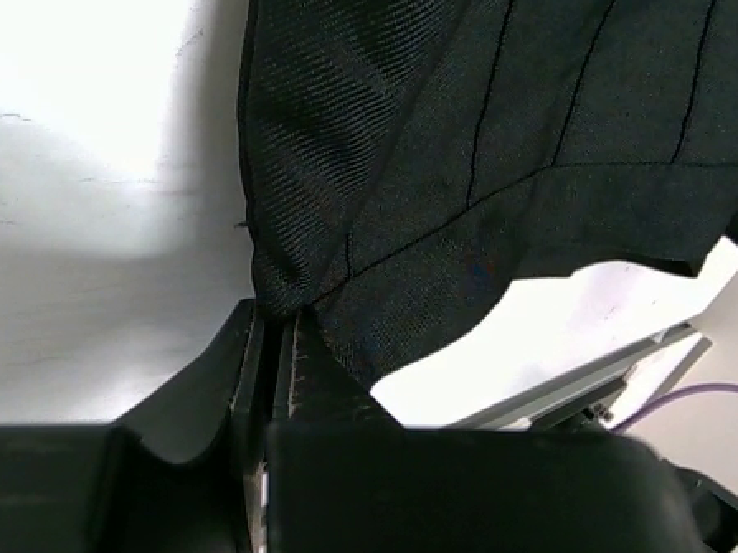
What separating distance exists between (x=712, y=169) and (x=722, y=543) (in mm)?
312

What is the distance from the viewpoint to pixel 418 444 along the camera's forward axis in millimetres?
34

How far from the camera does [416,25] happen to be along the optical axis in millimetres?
120

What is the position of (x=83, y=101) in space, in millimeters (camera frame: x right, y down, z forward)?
(-50, -30, 107)

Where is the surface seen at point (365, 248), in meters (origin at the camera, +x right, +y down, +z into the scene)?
(-0.001, -0.008, 0.178)

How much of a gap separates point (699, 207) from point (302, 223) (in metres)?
0.238

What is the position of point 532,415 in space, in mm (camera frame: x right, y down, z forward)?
(116, 99, 485)

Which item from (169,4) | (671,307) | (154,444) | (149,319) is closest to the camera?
(154,444)

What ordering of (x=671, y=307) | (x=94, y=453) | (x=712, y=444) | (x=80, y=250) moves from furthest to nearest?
(x=712, y=444)
(x=671, y=307)
(x=80, y=250)
(x=94, y=453)

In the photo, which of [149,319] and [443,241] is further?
[443,241]

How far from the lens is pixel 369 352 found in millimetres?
209

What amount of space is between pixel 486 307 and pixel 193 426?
7.42 inches

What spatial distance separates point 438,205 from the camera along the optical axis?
194 mm

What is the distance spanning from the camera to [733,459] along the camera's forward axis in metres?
0.790

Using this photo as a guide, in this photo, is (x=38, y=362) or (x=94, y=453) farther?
(x=38, y=362)

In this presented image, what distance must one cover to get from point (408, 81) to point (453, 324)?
128mm

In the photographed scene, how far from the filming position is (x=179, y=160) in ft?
0.425

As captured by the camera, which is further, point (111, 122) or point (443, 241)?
point (443, 241)

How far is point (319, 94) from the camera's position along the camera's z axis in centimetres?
12.3

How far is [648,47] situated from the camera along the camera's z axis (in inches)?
8.80

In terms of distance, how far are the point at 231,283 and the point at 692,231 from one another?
242 mm

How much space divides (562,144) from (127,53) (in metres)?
0.160

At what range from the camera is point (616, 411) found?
2.355 ft
